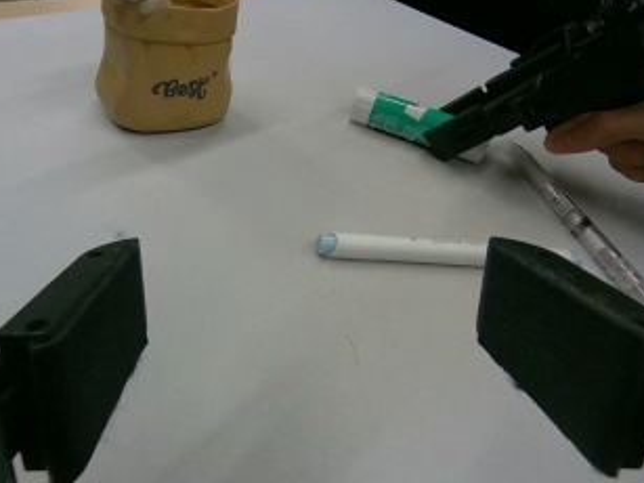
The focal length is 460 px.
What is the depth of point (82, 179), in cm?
24.1
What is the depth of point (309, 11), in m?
0.51
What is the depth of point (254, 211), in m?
0.24
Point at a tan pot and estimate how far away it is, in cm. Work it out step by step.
Pixel: (166, 53)
Edge pixels: (103, 51), (229, 59)
Apparent span = √((229 − 103)² + (59 − 51)²) = 126 px
Real span ≈ 7.1 cm
Distance from the camera = focal length × real span ÷ apparent span = 460 × 7.1 ÷ 126 = 25.9 cm
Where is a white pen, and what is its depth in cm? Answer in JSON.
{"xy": [431, 248], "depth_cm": 22.8}
